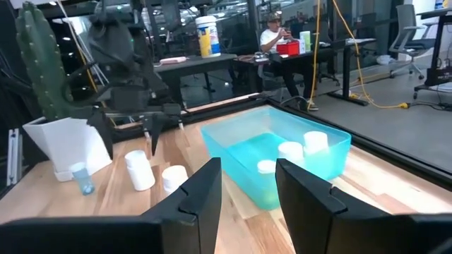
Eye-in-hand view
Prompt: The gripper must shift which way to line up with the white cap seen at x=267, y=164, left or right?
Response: right

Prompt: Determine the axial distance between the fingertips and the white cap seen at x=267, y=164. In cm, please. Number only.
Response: 20.1

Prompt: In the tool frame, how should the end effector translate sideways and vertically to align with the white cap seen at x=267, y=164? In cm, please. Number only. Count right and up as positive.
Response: (4.3, -11.4)

